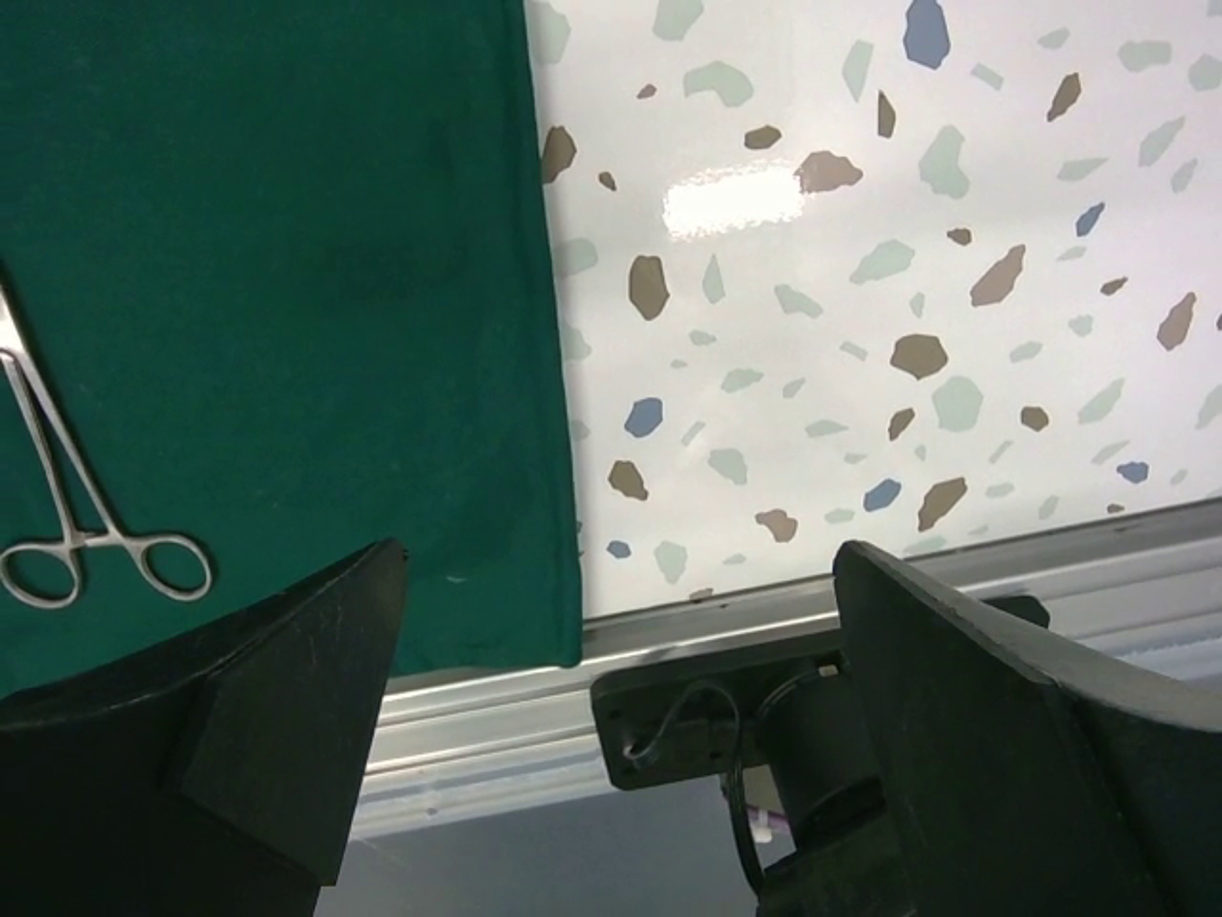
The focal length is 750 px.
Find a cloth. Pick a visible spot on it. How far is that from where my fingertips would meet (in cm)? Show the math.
Where the fingertips would meet: pixel (619, 561), depth ~ 14.9 cm
Cloth: pixel (277, 266), depth ~ 21.4 cm
Forward = object depth - fingertip depth = 21.4 - 14.9 = 6.5 cm
Right of the fingertips ~ -9.8 cm
Down from the fingertips ~ -7.6 cm
Straight-line distance = sqrt(forward**2 + right**2 + down**2) = sqrt(6.5**2 + (-9.8)**2 + (-7.6)**2) = 14.0 cm
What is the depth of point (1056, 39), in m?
0.208
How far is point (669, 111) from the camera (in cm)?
20.7
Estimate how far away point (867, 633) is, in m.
0.130
